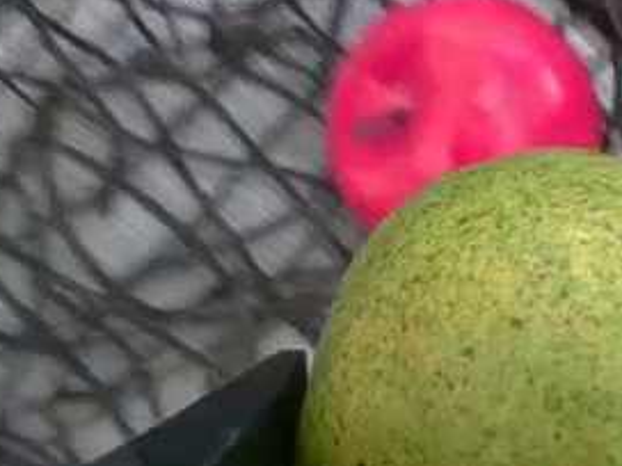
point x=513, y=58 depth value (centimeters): 18.7
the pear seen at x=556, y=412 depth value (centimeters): 7.3
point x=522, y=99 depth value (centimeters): 18.7
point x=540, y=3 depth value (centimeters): 28.4
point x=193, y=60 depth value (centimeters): 27.7
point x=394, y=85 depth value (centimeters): 19.7
